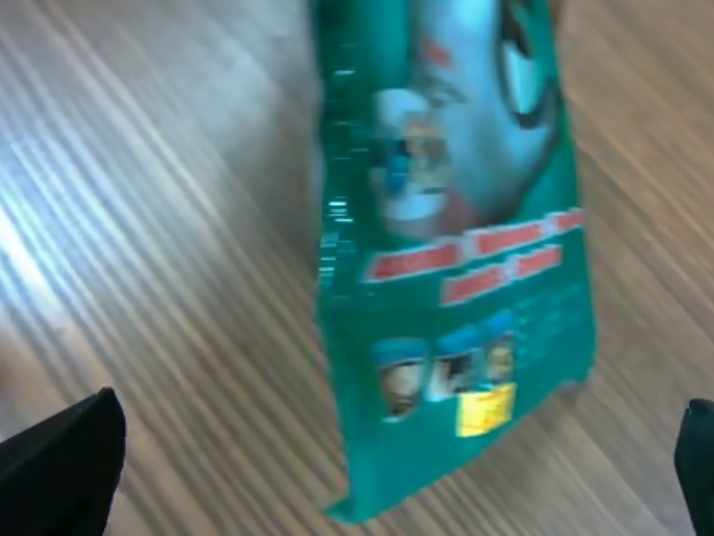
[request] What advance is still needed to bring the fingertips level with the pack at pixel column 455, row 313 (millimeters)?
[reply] 58 mm
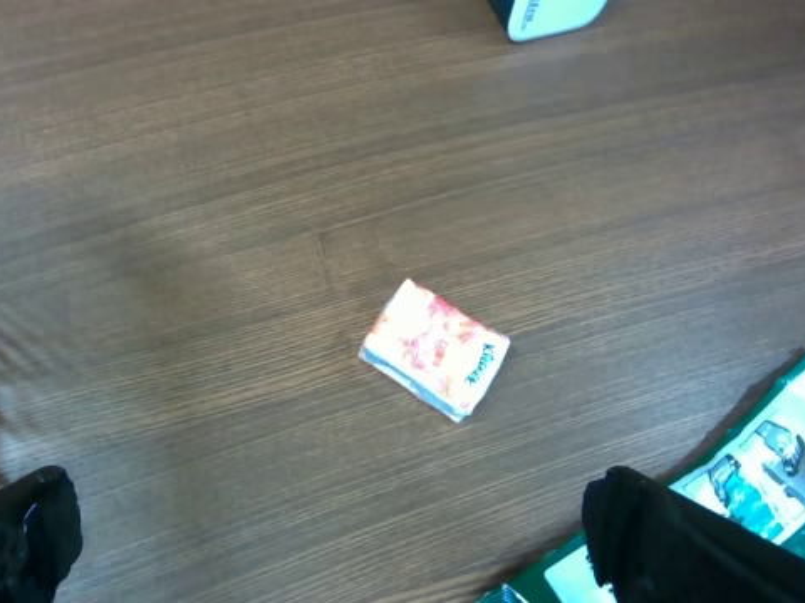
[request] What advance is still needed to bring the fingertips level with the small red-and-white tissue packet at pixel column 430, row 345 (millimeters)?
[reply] 202 mm
